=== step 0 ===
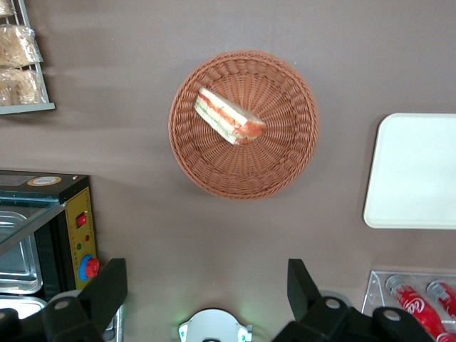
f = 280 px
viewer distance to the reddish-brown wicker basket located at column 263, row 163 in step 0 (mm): 602
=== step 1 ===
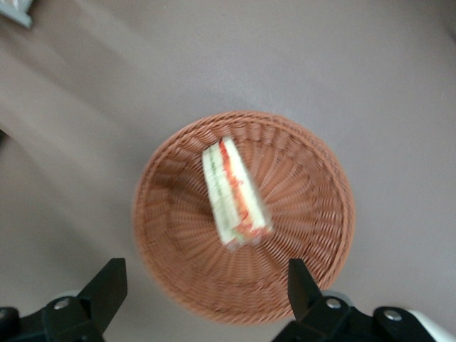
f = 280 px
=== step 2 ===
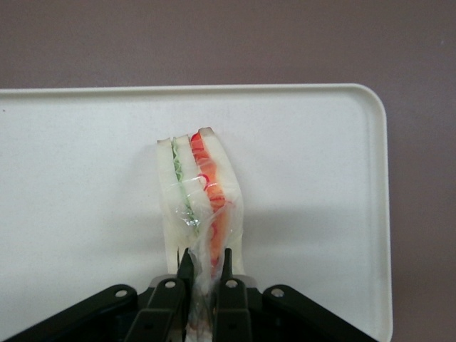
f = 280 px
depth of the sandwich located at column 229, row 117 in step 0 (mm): 476
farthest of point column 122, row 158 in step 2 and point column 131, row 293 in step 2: point column 122, row 158 in step 2
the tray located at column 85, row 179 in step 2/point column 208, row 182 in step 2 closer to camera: point column 208, row 182 in step 2
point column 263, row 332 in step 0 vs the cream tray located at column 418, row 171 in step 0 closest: cream tray located at column 418, row 171 in step 0
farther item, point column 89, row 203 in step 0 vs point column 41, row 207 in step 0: point column 89, row 203 in step 0
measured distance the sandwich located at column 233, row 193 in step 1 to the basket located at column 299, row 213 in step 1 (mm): 135
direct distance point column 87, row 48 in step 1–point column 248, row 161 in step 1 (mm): 280
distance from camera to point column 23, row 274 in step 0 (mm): 599
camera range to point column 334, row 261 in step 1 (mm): 365
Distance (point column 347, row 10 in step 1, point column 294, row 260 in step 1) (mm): 385
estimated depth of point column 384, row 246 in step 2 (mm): 258
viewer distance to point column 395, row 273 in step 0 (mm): 692
